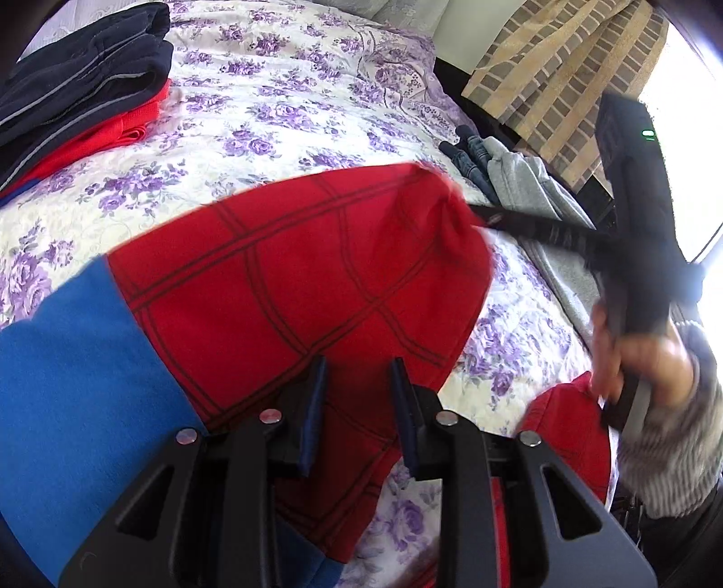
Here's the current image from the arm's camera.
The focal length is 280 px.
estimated depth of the surface at <331, 379> (millimetres): 112
the surface at <293, 424> depth (millimetres): 73
the surface at <331, 379> ↔ the surface at <382, 204> distance (millimetres): 97
the surface at <288, 272> camera range (millimetres): 118
the surface at <438, 95> distance to camera (millimetres): 471
